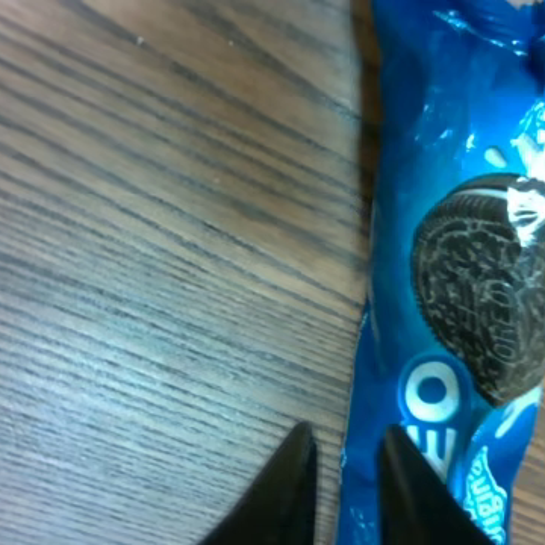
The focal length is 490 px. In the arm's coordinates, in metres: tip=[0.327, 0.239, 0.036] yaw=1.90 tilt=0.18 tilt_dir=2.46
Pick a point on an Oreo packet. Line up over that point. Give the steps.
Oreo packet: pixel (509, 80)
Spot straight below the gripper: (322, 345)
Error right in the image ≈ 0.029 m
Error up in the image ≈ 0.067 m
Image right, in the arm's axes = (cos(yaw), sin(yaw)) = (cos(1.90), sin(1.90)) = (-0.323, 0.946)
Image up, in the arm's axes = (-sin(yaw), cos(yaw)) = (-0.946, -0.323)
Move = error right × image right + error up × image up = 0.029 × (-0.323, 0.946) + 0.067 × (-0.946, -0.323) = (-0.073, 0.006) m
New position = tip + move = (0.327, 0.239) + (-0.073, 0.006) = (0.254, 0.245) m
Length of the move = √((-0.073)² + 0.006²) = 0.073 m
Already lined up (within 0.02 m)? 0.073 ≥ 0.02, so no
